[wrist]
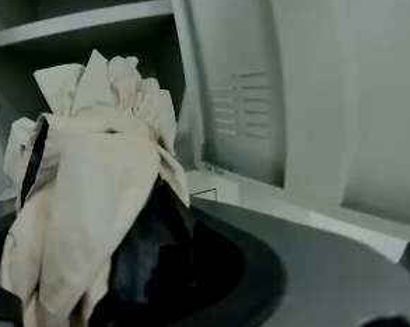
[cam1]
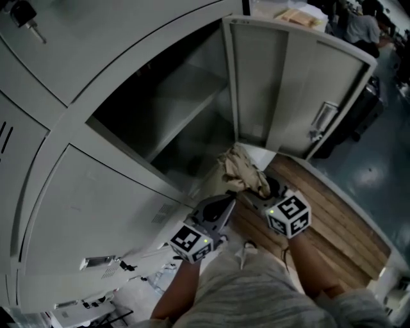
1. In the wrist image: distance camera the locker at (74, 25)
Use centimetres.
about 18.2 centimetres
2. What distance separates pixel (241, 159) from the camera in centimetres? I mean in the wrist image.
about 22.7 centimetres
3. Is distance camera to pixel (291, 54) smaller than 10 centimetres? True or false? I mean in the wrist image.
false
